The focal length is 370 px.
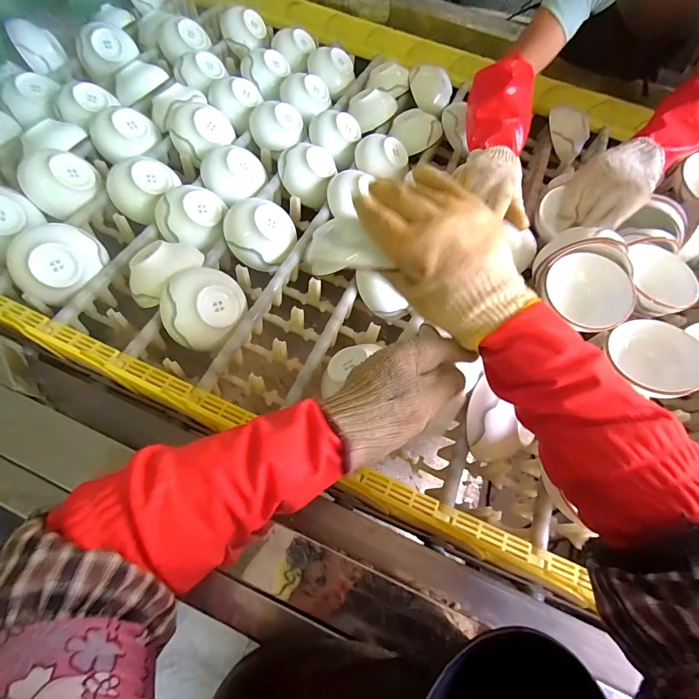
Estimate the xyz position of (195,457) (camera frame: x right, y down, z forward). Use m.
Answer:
(-0.110, 0.077, 0.264)

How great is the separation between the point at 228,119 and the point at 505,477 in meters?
0.74

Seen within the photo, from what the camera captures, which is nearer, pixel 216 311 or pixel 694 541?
pixel 694 541

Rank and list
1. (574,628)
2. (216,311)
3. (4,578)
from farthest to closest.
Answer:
1. (216,311)
2. (574,628)
3. (4,578)

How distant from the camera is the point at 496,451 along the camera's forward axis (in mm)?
409

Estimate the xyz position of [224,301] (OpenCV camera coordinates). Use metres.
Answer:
(-0.159, -0.061, 0.471)

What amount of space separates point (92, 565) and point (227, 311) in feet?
1.03

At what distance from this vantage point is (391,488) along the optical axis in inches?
15.71

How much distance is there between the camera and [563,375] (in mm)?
279

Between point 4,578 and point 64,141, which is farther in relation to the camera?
point 64,141

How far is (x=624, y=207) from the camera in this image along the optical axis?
20.28 inches

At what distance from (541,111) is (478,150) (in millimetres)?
372

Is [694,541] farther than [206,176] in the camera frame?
No

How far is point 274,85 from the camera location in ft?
2.41

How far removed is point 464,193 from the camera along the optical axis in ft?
1.11

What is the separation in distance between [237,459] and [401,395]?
13.1cm

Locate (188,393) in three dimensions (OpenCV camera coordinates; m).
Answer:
(-0.186, 0.051, 0.428)

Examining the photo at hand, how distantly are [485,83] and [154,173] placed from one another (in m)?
0.54

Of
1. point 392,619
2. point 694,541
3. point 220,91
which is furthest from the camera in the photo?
point 220,91

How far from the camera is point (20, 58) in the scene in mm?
677

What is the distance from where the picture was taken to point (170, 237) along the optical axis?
538mm

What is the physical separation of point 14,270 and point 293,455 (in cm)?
46.3

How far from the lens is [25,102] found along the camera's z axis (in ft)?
2.09
